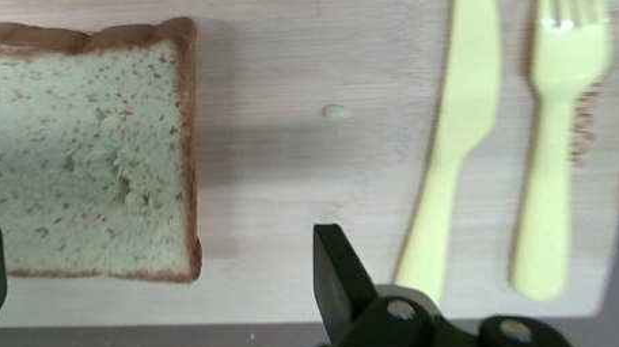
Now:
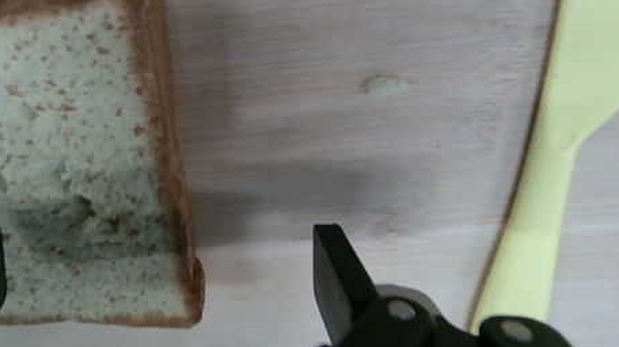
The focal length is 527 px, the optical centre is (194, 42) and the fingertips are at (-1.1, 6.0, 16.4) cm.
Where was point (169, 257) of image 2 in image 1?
[182, 225]
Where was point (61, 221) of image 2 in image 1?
[108, 195]
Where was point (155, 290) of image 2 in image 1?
[168, 252]
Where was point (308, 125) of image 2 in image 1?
[284, 137]
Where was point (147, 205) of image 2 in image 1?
[171, 185]
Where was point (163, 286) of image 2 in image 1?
[175, 248]
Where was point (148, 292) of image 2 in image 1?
[163, 253]
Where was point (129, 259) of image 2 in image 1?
[153, 226]
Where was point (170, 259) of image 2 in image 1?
[182, 227]
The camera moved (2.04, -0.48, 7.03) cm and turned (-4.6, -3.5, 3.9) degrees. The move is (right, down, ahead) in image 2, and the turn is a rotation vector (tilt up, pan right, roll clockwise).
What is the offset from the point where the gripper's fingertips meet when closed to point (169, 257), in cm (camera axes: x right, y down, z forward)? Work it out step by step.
Same point in image 1: (182, 225)
Lens distortion: small
Corrected for the turn = (182, 225) rotated by (4.6, 3.5, -3.9) degrees = (225, 178)
Disparity in y = 178 - 257 = -79 px
Pixels from centre = 178 - 42 = 136 px
Depth = (focal length * move down - pixels from centre * move ahead) / disparity = (527 * (-0.48) - 136 * 7.03) / (-79) = (-252.96 - 956.08) / (-79) = -1209.04 / (-79) = 15.3 cm
Right of the camera = (x - centre x) * depth / focal length = (169 - 194) * 15.3 / 527 = -0.7 cm
Down from the camera = (y - centre y) * depth / focal length = (257 - 42) * 15.3 / 527 = 6.2 cm
From the fingertips = (right, down, depth) - fingertips = (-0.7, 6.2, 15.3) - (-1.1, 6.0, 16.4) = (0.4, 0.2, -1.1) cm
Between the fingers? yes
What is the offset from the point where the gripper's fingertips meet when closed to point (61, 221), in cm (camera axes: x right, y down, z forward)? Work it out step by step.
Same point in image 1: (108, 195)
Lens distortion: small
Corrected for the turn = (108, 195) rotated by (4.6, 3.5, -3.9) degrees = (151, 153)
Disparity in x = 151 - 61 = 90 px
Pixels from centre = 151 - 194 = -43 px
Depth = (focal length * move right - pixels from centre * move ahead) / disparity = (527 * 2.04 - (-43) * 7.03) / 90 = (1075.08 - (-302.29)) / 90 = 1377.37 / 90 = 15.3 cm
Right of the camera = (x - centre x) * depth / focal length = (61 - 194) * 15.3 / 527 = -3.9 cm
Down from the camera = (y - centre y) * depth / focal length = (221 - 42) * 15.3 / 527 = 5.2 cm
From the fingertips = (right, down, depth) - fingertips = (-3.9, 5.2, 15.3) - (-1.1, 6.0, 16.4) = (-2.8, -0.8, -1.1) cm
Between the fingers? maybe
